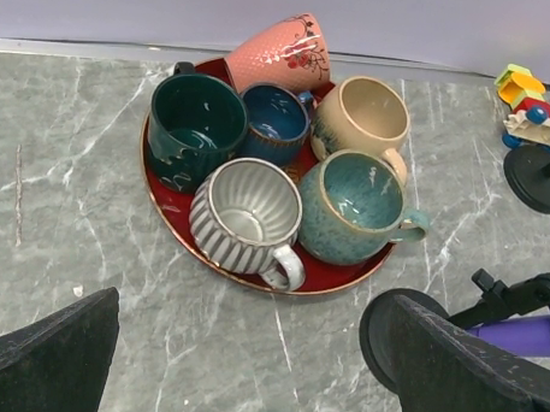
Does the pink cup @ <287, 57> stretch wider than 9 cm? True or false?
False.
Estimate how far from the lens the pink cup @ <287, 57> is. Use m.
0.497
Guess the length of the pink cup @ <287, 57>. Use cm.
10.6
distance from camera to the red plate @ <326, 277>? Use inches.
19.0
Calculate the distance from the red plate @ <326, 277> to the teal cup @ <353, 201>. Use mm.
87
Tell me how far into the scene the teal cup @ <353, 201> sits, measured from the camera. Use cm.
50.1
